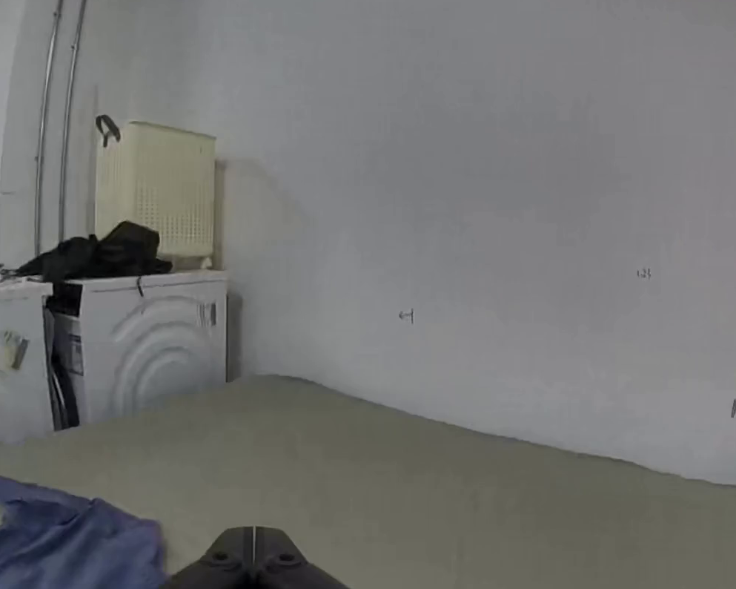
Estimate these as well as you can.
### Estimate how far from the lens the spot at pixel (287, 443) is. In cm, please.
84.9cm

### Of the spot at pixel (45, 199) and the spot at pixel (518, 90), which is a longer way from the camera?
the spot at pixel (45, 199)

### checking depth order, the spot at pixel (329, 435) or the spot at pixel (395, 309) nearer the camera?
the spot at pixel (329, 435)

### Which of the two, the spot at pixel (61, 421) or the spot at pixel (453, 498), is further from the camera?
the spot at pixel (61, 421)

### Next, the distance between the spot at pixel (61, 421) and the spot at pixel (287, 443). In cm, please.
61.1cm

